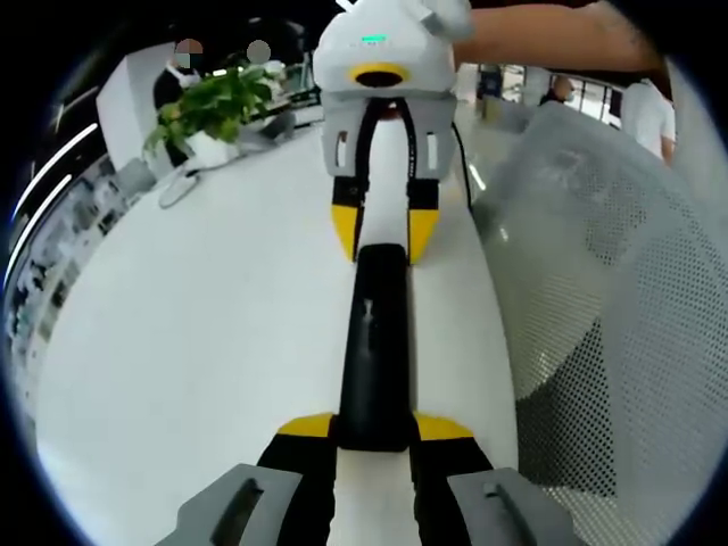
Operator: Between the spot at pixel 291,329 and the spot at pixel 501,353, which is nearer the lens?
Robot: spot at pixel 501,353
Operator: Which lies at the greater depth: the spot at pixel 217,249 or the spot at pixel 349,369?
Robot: spot at pixel 217,249
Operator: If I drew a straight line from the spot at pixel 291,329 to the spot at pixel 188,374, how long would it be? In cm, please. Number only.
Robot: 10.2
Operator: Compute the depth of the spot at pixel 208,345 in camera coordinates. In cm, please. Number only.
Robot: 16.1
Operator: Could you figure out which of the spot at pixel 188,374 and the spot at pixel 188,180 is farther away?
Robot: spot at pixel 188,180
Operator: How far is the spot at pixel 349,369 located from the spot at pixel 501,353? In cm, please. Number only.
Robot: 10.0
